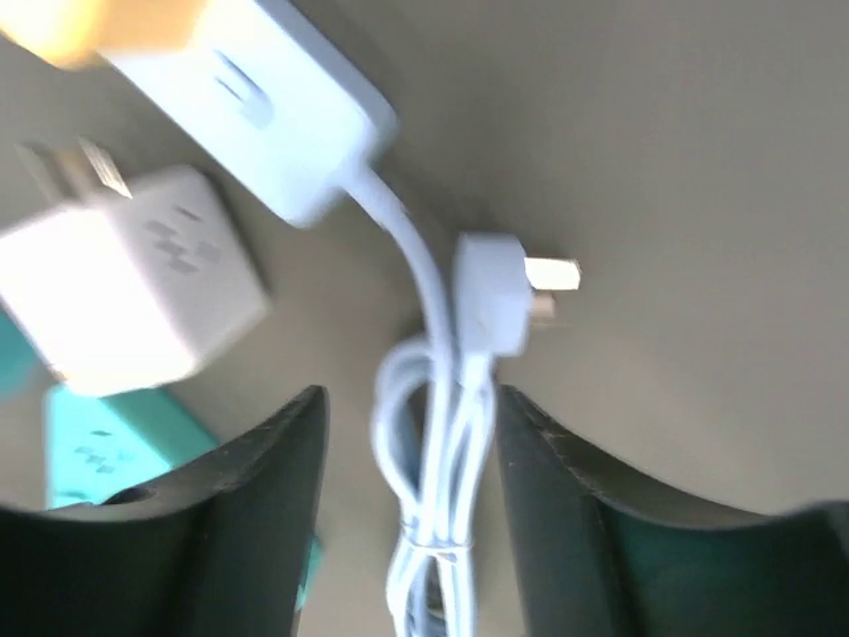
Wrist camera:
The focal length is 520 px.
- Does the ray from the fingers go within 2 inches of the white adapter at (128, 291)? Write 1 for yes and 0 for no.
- 0
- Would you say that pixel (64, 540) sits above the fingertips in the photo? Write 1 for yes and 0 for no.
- 0
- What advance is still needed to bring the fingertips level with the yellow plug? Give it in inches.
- 1.3 inches
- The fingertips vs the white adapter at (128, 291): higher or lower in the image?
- lower
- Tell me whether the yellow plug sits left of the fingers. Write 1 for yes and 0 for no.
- 1
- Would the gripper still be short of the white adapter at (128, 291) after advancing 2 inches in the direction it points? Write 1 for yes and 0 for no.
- 0
